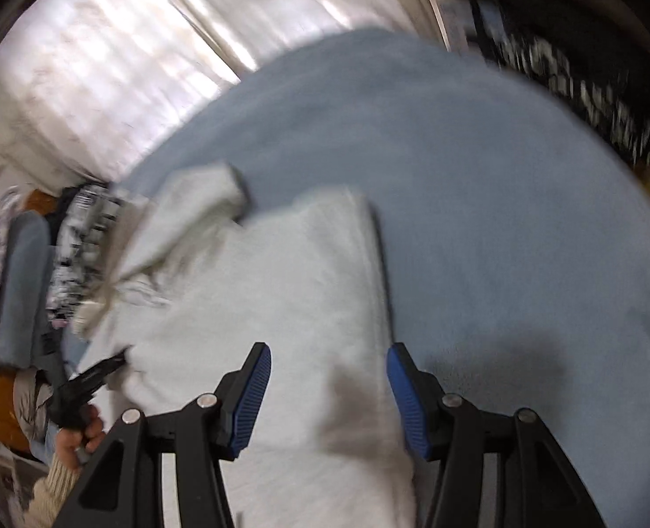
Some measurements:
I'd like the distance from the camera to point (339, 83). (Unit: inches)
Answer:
17.1 in
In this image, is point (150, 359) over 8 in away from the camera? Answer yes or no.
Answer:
yes
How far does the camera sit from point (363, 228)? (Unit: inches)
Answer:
9.6 in
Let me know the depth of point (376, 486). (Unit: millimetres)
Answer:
131 mm
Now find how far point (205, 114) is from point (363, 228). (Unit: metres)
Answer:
0.849 m
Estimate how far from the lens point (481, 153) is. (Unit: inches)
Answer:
9.0 in
